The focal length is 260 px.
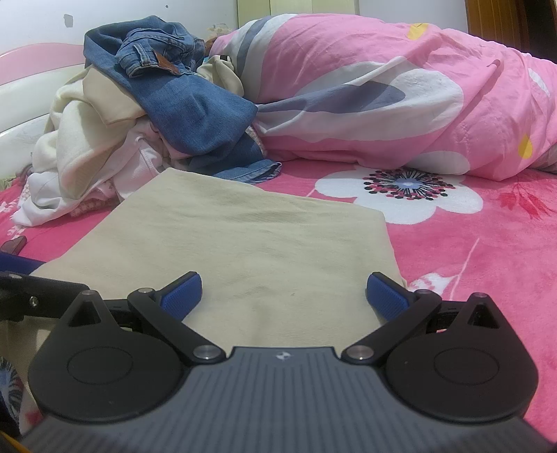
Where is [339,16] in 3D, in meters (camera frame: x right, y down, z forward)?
(0.106, -0.373, 0.370)

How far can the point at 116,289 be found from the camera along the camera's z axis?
0.413ft

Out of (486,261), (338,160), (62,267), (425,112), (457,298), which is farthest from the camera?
(338,160)

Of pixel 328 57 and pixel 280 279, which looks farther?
pixel 328 57

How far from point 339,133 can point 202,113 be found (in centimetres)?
21.9

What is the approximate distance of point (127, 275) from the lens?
137mm

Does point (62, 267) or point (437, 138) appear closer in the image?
point (62, 267)

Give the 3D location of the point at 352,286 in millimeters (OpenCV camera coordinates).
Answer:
(39, 40, 140)

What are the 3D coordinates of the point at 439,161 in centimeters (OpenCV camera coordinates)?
(24.5, -8.6, 35.0)

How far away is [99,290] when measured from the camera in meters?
0.122

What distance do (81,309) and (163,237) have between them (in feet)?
0.345

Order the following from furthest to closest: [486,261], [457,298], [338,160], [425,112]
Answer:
[338,160] > [425,112] > [486,261] > [457,298]

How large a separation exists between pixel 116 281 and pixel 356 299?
141 millimetres

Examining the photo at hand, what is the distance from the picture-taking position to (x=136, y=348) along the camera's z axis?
0.052 metres

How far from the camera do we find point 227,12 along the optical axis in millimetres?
1786

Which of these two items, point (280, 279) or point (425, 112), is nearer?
point (280, 279)

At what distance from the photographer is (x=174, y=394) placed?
0.041 m

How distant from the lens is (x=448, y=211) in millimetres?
279

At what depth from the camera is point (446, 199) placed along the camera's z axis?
31.0 centimetres

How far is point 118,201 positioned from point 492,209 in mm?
553

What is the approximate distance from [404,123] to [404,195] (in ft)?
0.346

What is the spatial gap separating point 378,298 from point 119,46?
0.481 meters

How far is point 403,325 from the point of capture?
67mm
